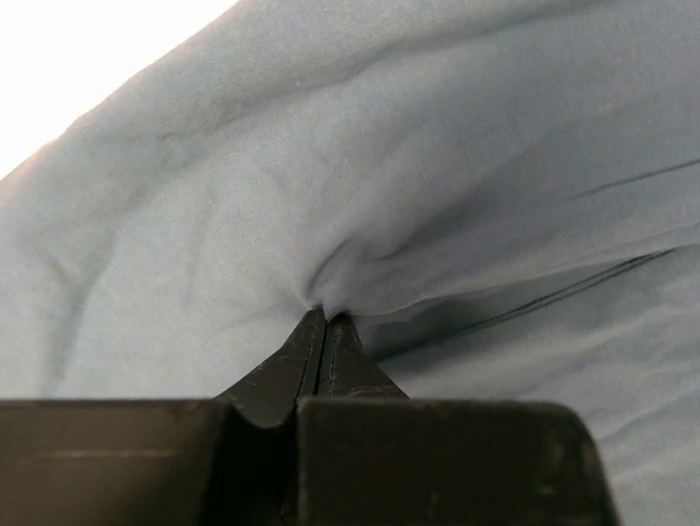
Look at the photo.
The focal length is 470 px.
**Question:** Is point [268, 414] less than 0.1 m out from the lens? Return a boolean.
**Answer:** True

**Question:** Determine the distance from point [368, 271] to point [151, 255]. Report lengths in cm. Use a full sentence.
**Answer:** Between point [368, 271] and point [151, 255], the distance is 7.6 cm.

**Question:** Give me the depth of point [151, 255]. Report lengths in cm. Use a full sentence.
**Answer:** In this image, the depth of point [151, 255] is roughly 16.0 cm.

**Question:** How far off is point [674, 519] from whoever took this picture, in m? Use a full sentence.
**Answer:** The distance between the lens and point [674, 519] is 0.161 m.

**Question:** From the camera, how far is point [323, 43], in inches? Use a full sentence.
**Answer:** The camera sees point [323, 43] at a depth of 4.8 in.

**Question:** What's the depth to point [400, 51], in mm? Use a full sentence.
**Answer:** The camera sees point [400, 51] at a depth of 123 mm.

